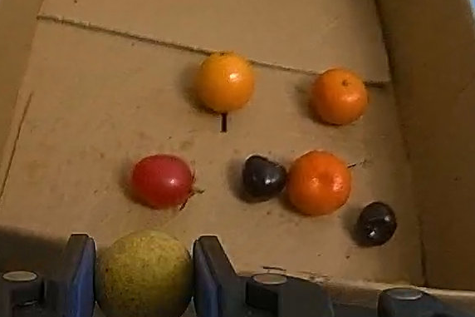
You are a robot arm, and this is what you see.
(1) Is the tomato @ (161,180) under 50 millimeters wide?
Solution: yes
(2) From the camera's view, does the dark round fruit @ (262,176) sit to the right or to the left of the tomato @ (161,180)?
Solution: right
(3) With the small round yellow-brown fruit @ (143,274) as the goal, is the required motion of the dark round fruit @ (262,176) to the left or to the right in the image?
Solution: left
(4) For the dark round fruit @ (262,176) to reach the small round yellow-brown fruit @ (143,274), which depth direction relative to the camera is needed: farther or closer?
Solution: closer
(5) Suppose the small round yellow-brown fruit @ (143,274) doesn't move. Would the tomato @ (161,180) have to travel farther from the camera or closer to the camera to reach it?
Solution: closer
